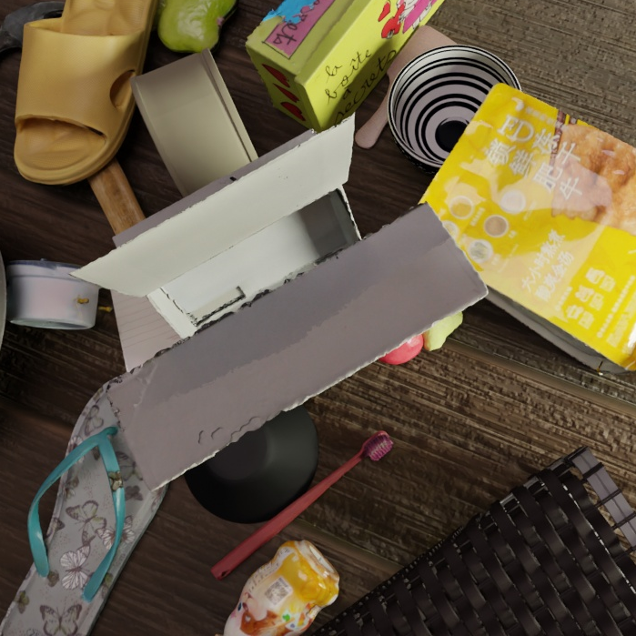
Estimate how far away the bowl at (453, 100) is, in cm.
76.5
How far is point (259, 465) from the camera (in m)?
0.691
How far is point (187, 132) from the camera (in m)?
0.715
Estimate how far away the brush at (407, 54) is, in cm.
80.8
